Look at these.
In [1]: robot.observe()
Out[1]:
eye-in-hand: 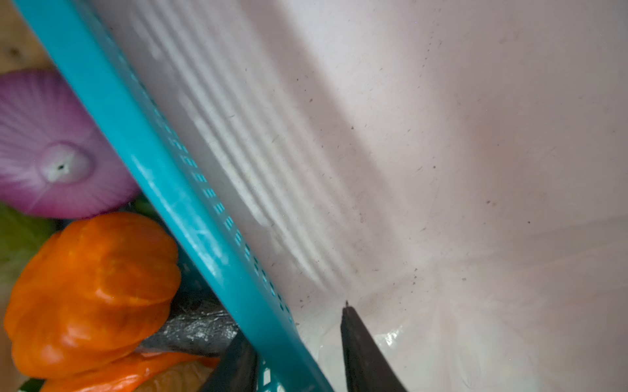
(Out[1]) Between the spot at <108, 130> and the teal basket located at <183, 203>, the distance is 1 inch.
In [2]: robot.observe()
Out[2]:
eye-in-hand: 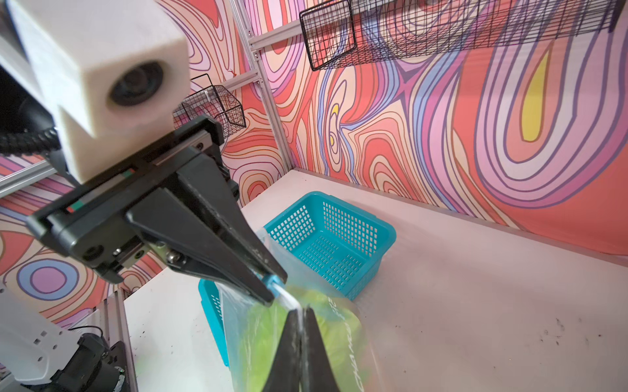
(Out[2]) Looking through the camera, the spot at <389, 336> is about 15 inches away.
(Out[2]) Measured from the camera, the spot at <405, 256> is 19 inches away.
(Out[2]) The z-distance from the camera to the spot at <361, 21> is 19 inches.
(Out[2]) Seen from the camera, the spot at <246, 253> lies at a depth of 5 inches.
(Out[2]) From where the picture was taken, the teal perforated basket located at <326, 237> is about 23 inches away.
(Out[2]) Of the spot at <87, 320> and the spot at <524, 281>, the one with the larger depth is the spot at <87, 320>.
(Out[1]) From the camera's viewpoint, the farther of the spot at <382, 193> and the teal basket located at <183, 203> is the spot at <382, 193>.
